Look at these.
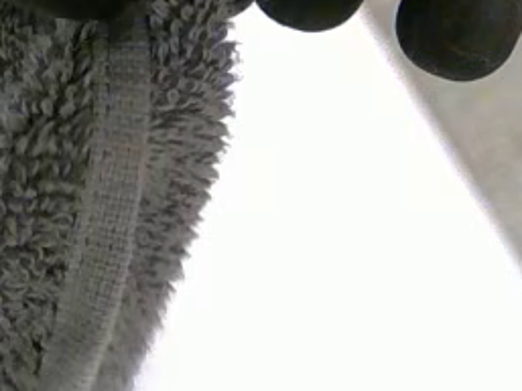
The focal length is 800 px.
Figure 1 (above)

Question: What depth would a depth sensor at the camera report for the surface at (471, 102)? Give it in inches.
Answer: The surface at (471, 102) sits about 28.7 in away.

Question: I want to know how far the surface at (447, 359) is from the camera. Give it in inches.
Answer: 23.1 in.

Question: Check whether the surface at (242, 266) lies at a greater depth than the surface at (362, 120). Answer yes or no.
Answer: No.

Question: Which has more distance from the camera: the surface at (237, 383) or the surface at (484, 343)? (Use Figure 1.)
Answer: That's the surface at (484, 343).

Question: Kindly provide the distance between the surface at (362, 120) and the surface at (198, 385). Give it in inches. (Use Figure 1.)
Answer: Around 12.5 in, point to point.

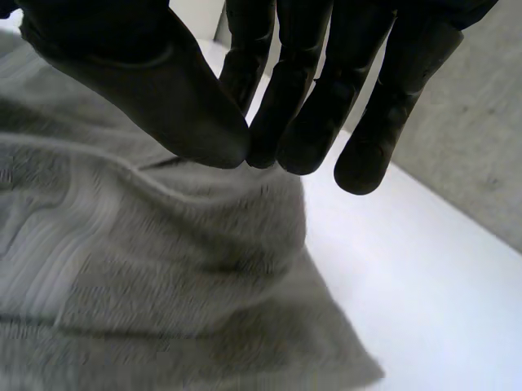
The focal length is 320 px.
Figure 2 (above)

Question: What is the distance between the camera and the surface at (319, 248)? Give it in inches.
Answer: Around 13.9 in.

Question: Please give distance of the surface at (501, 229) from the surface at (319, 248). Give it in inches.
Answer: I'd say 16.2 in.

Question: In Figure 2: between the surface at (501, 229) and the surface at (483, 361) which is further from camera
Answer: Farther: the surface at (501, 229)

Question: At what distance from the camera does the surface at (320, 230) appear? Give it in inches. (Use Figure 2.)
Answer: That's 15.0 in.

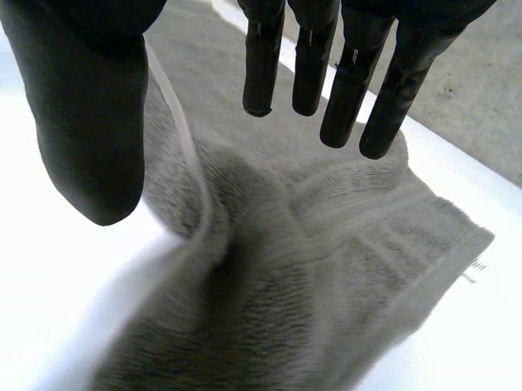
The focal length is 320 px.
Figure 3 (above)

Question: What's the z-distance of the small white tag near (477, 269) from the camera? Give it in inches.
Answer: 12.6 in.

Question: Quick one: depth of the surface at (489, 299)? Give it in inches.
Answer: I'd estimate 11.5 in.

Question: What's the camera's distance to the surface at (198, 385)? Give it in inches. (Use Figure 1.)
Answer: Around 16.8 in.

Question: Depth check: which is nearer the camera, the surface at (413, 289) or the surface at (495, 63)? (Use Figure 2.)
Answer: The surface at (413, 289) is nearer.

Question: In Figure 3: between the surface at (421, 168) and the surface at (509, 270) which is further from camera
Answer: The surface at (421, 168), by depth.

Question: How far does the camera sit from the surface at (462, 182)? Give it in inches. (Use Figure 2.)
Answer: 23.0 in, roughly.

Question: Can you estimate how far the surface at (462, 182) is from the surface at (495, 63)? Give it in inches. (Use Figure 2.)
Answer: Close to 8.0 in.

